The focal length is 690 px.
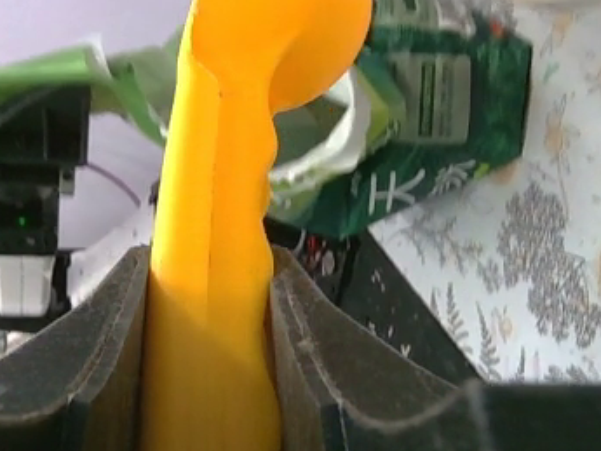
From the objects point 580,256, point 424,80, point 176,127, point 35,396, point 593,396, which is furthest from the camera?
point 424,80

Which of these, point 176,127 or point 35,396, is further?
point 176,127

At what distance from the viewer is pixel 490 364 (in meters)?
0.40

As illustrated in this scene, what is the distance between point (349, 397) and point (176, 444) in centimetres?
4.2

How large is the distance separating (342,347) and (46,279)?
23.85 inches

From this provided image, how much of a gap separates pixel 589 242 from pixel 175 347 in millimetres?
263

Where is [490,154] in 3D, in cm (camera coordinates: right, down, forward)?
(10.0, -3.9, 37.4)

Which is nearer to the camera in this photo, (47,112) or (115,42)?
(47,112)

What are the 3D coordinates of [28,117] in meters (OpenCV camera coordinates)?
(-0.154, -0.061, 0.370)

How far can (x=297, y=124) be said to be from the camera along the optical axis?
320 millimetres

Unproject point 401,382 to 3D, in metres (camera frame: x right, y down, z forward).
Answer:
(0.011, 0.017, 0.079)

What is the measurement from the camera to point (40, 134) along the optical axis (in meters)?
0.38

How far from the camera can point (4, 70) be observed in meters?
0.35

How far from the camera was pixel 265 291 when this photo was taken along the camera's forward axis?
0.404 ft

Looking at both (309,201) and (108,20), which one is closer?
(309,201)

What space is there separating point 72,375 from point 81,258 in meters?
0.66

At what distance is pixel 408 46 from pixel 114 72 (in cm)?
15.3

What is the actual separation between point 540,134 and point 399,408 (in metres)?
0.34

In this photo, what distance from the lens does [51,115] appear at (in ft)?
1.21

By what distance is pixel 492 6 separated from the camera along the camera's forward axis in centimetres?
39.2

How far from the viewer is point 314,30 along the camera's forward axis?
166 millimetres

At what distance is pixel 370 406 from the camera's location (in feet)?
0.22

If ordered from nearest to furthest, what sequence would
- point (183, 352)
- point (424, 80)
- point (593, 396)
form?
point (593, 396) → point (183, 352) → point (424, 80)
